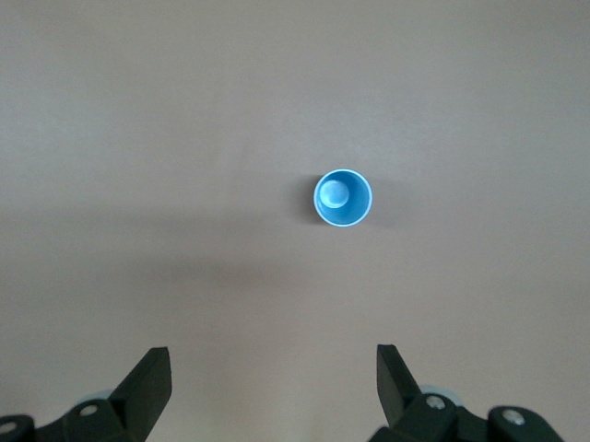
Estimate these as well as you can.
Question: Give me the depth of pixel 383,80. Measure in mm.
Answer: 568 mm

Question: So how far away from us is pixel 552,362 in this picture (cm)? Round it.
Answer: 63 cm

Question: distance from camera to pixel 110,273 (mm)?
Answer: 610 mm

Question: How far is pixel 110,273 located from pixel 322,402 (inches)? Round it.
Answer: 17 in

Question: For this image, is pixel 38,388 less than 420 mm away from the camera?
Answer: no

